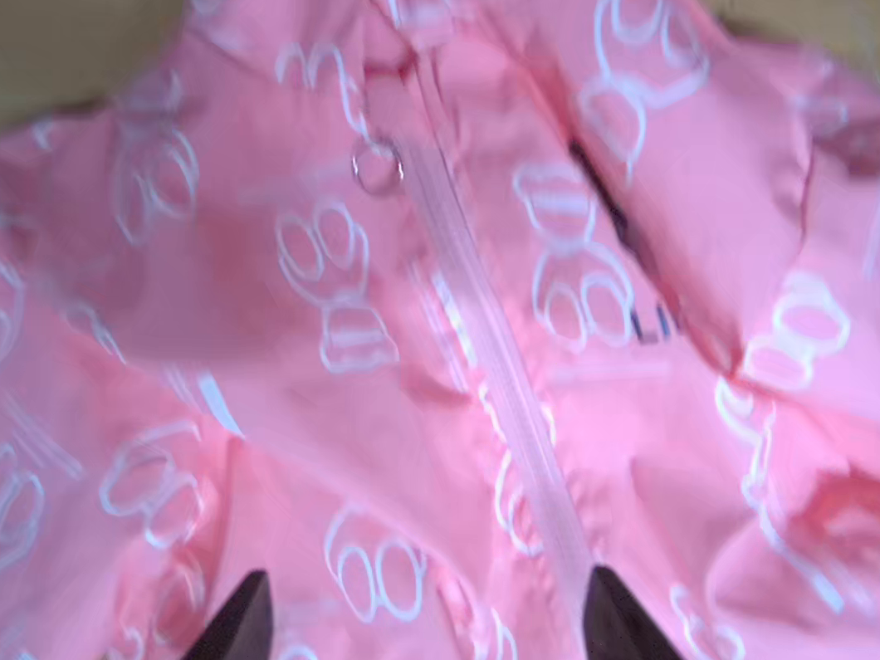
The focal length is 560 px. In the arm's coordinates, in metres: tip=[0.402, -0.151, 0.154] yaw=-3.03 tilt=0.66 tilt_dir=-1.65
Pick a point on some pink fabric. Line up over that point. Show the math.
Pink fabric: pixel (323, 328)
Where the gripper would land: (363, 480)
Gap right in the picture ≈ -0.014 m
Gap up in the picture ≈ 0.051 m
Picture right, in the arm's axes = (cos(yaw), sin(yaw)) = (cos(-3.03), sin(-3.03)) = (-0.994, -0.111)
Picture up, in the arm's axes = (-sin(yaw), cos(yaw)) = (0.111, -0.994)
Move = gap right × picture right + gap up × picture up = -0.014 × (-0.994, -0.111) + 0.051 × (0.111, -0.994) = (0.020, -0.049) m
Goal = tip + move = (0.402, -0.151) + (0.020, -0.049) = (0.422, -0.200) m
Distance to move = √(0.020² + (-0.049)²) = 0.053 m
Already lined up (within 0.02 m)? 0.053 ≥ 0.02, so no
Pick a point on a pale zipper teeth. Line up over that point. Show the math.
Pale zipper teeth: pixel (516, 404)
Where the gripper would land: (363, 480)
Gap right in the picture ≈ 0.057 m
Gap up in the picture ≈ 0.024 m
Picture right, in the arm's axes = (cos(yaw), sin(yaw)) = (cos(-3.03), sin(-3.03)) = (-0.994, -0.111)
Picture up, in the arm's axes = (-sin(yaw), cos(yaw)) = (0.111, -0.994)
Move = gap right × picture right + gap up × picture up = 0.057 × (-0.994, -0.111) + 0.024 × (0.111, -0.994) = (-0.054, -0.030) m
Goal = tip + move = (0.402, -0.151) + (-0.054, -0.030) = (0.348, -0.181) m
Distance to move = √((-0.054)² + (-0.030)²) = 0.062 m
Already lined up (within 0.02 m)? 0.062 ≥ 0.02, so no
